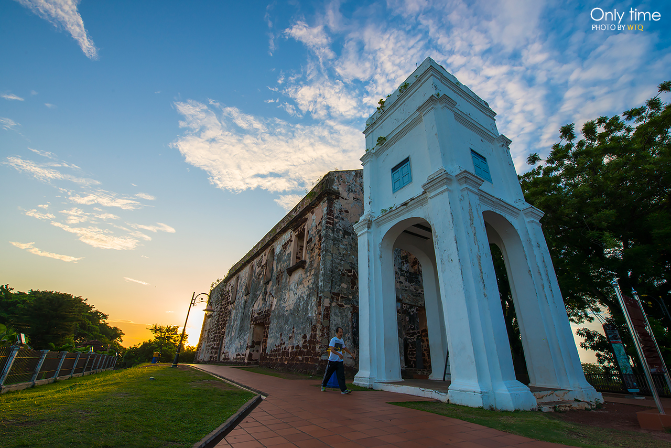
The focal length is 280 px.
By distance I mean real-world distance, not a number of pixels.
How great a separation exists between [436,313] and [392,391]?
292 cm

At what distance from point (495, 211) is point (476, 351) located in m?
3.51

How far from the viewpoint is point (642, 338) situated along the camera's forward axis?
4.19 m

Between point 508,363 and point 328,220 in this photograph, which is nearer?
point 508,363

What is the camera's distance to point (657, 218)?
8.90 meters

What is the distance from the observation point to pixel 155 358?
64.1 ft

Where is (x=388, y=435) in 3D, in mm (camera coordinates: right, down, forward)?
(531, 2112, 2816)

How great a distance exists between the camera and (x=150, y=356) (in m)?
32.0

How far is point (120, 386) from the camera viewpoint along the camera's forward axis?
5.27 meters

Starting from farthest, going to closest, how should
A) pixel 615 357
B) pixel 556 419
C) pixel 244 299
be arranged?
pixel 244 299, pixel 615 357, pixel 556 419

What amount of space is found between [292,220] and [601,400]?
37.0 ft

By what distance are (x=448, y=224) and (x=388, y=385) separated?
364 centimetres

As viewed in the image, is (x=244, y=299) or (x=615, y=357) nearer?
(x=615, y=357)

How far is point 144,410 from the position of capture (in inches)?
135

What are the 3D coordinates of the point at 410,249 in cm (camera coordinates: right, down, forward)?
(235, 80, 886)

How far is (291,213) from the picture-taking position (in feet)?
46.2

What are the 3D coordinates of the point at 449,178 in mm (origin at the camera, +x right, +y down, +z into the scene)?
(2442, -971, 6039)

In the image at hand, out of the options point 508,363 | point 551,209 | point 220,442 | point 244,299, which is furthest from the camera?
point 244,299

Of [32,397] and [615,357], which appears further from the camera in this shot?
[615,357]

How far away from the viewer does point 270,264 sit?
14.9 meters

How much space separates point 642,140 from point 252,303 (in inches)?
715

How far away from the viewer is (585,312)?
12953 millimetres

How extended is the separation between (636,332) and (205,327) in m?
28.0
